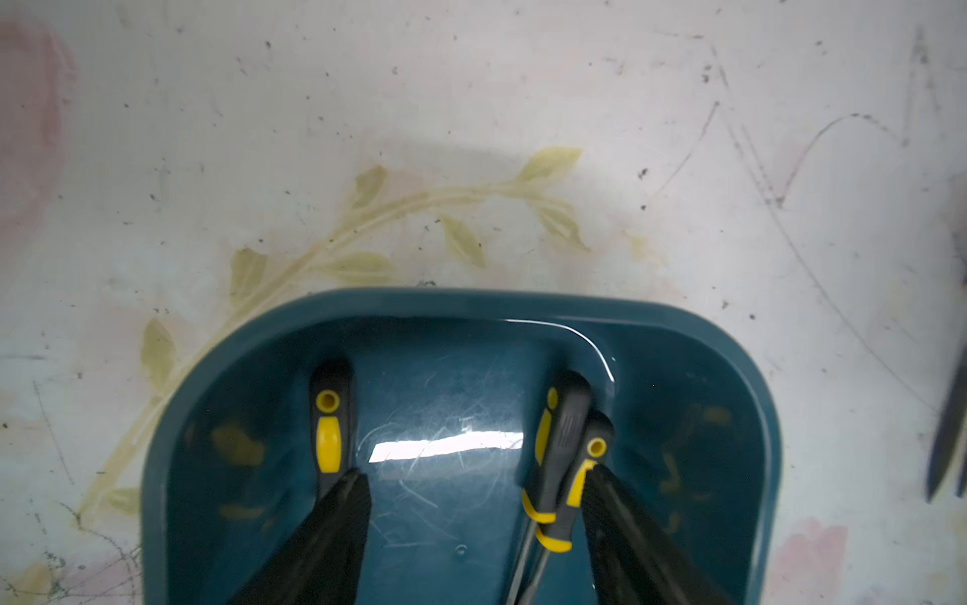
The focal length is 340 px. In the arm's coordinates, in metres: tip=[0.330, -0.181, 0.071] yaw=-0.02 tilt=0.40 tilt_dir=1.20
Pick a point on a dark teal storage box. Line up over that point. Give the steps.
Dark teal storage box: at (455, 356)
Spot straight below the gripper: (459, 405)
Gap right in the picture ≈ -0.001 m
Gap up in the picture ≈ 0.021 m
Picture right, in the arm's axes = (cos(yaw), sin(yaw)) = (cos(-0.02), sin(-0.02)) = (1.000, -0.020)
Picture up, in the arm's axes = (-sin(yaw), cos(yaw)) = (0.020, 1.000)
Move = gap right × picture right + gap up × picture up = -0.001 × (1.000, -0.020) + 0.021 × (0.020, 1.000) = (-0.001, 0.021) m
Target = tip + move = (0.330, -0.181) + (-0.001, 0.021) = (0.329, -0.160) m
Length of the move = √((-0.001)² + 0.021²) = 0.021 m
Already lined up (within 0.02 m)? 0.021 ≥ 0.02, so no
